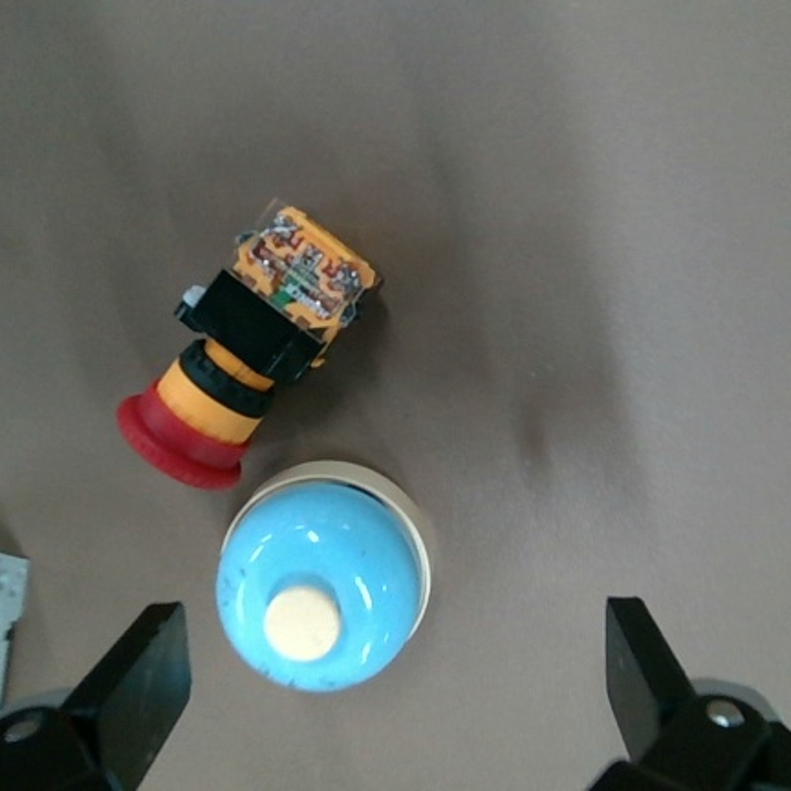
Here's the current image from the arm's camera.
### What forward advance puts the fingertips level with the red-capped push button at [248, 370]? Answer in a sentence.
Ignoring sideways offset, the red-capped push button at [248, 370] is ahead of the fingertips along the gripper's pointing direction by 3.0 cm.

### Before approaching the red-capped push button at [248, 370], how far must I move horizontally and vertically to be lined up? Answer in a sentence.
The sideways and vertical offset from the gripper's axis to the red-capped push button at [248, 370] is 4.1 cm left and 5.2 cm up.

